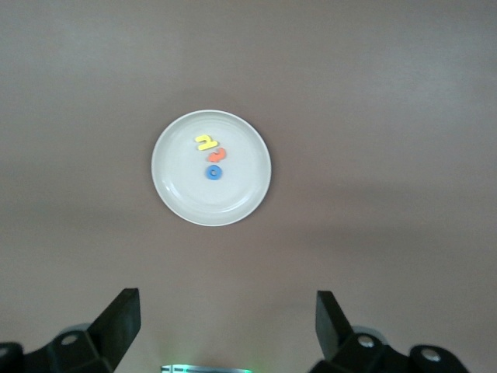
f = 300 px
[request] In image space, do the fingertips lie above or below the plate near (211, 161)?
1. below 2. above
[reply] 1
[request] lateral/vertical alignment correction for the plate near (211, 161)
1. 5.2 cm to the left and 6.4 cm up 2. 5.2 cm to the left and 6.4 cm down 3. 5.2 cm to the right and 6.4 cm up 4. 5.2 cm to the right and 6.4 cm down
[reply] 1
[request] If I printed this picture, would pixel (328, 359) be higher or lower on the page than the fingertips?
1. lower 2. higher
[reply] 1
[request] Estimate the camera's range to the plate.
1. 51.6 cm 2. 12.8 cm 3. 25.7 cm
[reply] 1
